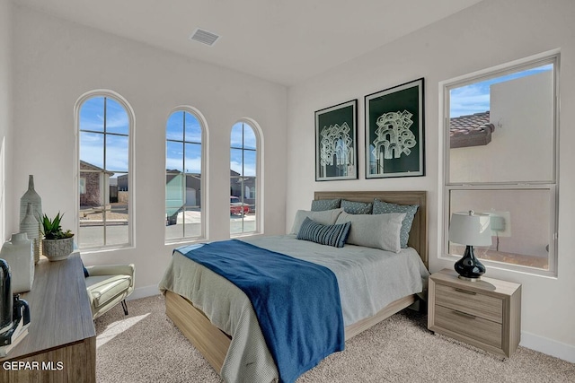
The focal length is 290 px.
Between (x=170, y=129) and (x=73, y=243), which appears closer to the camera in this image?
(x=73, y=243)

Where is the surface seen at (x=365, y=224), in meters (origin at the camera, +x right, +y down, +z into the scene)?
(0.80, 0.34, 2.96)

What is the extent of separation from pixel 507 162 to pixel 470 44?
3.83 ft

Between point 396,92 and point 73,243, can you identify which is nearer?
point 73,243

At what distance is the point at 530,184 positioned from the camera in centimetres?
240

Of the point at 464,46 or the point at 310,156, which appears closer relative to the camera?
the point at 464,46

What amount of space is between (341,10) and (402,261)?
248 centimetres

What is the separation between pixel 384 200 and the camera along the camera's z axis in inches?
131

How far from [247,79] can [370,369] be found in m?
3.88

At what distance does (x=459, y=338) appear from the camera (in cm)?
236

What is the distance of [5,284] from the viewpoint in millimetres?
890

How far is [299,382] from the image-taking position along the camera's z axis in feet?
6.21

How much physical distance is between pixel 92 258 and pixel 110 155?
3.84 feet

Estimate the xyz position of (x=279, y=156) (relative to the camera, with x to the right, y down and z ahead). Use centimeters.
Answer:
(-12, -57, 468)

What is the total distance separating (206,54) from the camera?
364cm

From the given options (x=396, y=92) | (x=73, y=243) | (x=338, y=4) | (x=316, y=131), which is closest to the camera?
(x=73, y=243)

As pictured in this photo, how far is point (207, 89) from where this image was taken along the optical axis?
388 cm

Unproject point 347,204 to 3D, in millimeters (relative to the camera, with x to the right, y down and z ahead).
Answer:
(745, 168, 3576)

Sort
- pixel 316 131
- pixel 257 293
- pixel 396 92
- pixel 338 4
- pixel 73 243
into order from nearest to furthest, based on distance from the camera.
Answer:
pixel 257 293, pixel 73 243, pixel 338 4, pixel 396 92, pixel 316 131

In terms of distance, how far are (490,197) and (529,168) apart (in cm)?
38

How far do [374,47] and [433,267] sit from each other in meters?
2.62

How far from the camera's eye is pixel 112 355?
2.17 meters

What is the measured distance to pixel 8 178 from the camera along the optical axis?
8.34 feet
